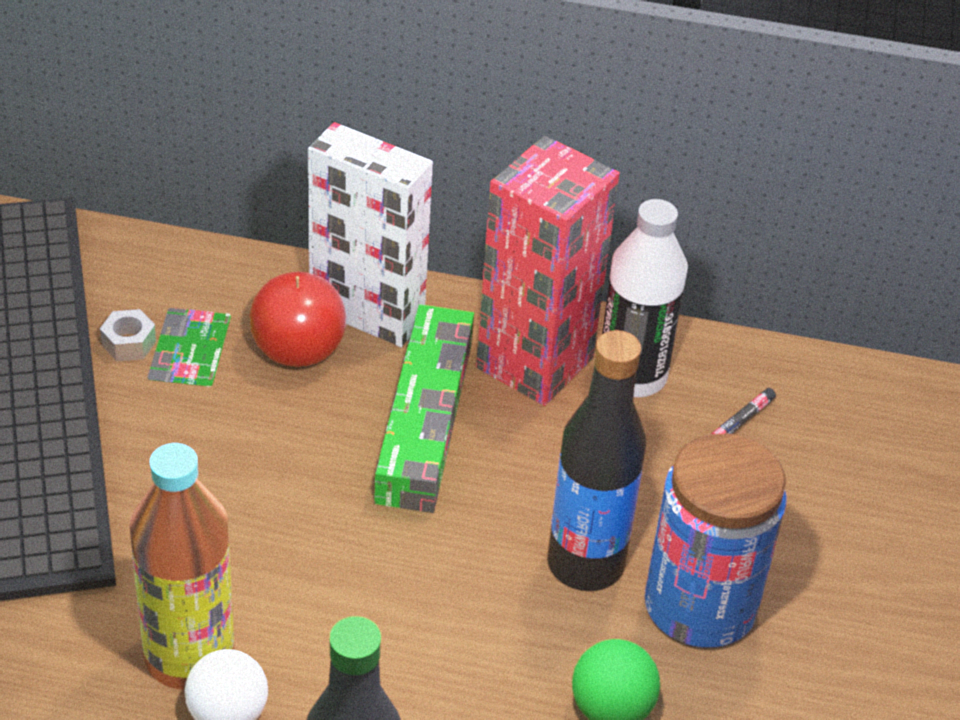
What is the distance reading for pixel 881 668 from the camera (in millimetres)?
1433

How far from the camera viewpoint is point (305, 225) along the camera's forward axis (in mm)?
2093

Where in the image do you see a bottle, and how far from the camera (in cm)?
(180, 568), 128.8 cm

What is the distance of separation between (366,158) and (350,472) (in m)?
0.248

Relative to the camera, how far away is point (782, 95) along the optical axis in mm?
1855

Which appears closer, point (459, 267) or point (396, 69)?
point (396, 69)

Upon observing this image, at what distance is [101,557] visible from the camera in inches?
56.94

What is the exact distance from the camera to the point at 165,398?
5.192 ft

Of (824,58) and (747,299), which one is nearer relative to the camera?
(824,58)

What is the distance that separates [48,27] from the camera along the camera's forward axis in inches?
77.65

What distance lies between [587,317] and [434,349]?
0.127 meters

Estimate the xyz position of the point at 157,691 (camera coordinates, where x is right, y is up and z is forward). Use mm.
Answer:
(-229, -235, 1383)

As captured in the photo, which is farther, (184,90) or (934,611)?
(184,90)

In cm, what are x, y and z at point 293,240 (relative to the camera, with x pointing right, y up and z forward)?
(-20.2, 12.9, 211.1)

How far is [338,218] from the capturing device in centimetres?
157.6

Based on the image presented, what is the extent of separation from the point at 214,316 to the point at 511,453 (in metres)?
0.288

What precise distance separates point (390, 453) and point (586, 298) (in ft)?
0.674

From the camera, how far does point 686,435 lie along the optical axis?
1587 mm
